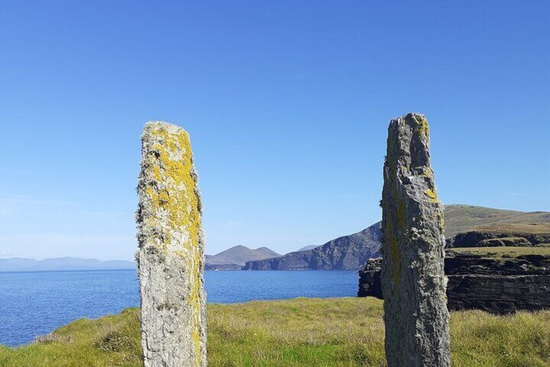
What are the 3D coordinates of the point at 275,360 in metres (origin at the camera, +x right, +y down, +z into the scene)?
(0.01, 3.95, 9.59)

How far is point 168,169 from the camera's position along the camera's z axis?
18.9 feet

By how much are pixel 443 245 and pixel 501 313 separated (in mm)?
32647

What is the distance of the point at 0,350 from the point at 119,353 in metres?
3.98

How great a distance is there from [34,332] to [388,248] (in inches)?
1919

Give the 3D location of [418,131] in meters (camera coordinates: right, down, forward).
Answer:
(2.31, -0.83, 6.87)

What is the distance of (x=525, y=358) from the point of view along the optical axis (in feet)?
29.8

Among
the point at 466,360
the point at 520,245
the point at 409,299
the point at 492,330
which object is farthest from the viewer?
the point at 520,245

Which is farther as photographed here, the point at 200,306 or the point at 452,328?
the point at 452,328

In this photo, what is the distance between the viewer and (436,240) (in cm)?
627

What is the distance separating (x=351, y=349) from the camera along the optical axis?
10531mm

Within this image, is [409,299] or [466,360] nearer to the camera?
[409,299]

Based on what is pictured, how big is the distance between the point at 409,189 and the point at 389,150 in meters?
0.95

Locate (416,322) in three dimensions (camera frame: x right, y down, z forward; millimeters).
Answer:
(2043, 2001, 6164)

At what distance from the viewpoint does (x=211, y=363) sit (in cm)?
979

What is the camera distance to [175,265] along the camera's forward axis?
5.44 meters

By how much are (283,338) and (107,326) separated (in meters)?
10.6

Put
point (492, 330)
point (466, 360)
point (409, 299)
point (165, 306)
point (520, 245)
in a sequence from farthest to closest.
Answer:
point (520, 245) → point (492, 330) → point (466, 360) → point (409, 299) → point (165, 306)

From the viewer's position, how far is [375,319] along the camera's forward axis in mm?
23406

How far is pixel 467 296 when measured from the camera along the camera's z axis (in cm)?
3716

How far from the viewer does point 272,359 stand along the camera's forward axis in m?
9.65

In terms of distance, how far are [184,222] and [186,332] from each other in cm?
141

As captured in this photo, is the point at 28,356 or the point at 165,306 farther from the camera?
the point at 28,356
